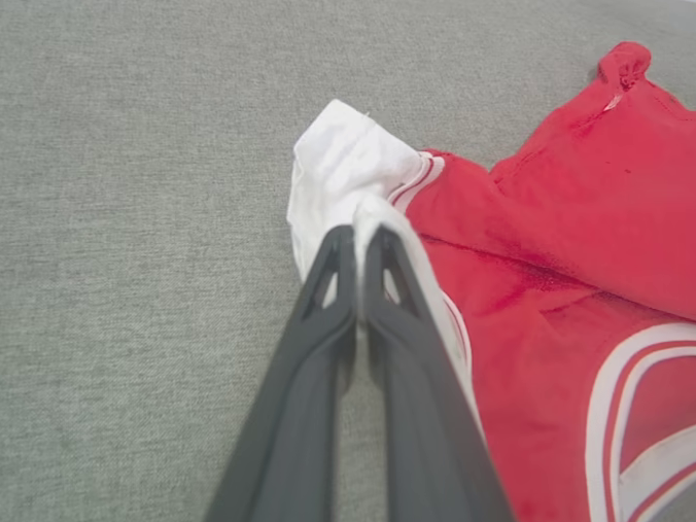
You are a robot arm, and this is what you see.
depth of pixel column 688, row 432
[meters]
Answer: approx. 0.222 m
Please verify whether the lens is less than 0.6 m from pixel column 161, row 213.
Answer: yes
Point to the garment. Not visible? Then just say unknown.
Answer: column 657, row 239
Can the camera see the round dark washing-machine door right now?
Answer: no
